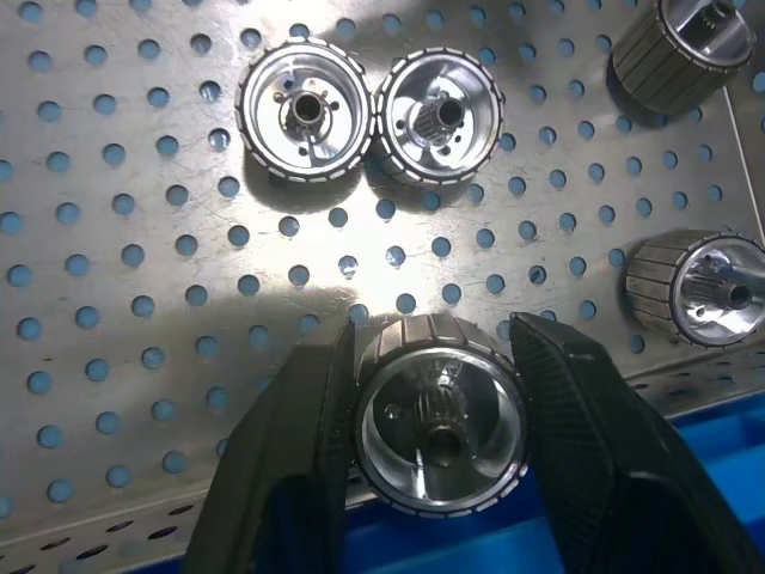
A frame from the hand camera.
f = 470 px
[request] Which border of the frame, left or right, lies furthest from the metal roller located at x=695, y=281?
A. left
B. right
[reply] A
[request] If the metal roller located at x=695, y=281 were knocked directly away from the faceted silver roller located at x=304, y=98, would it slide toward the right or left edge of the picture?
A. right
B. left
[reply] A
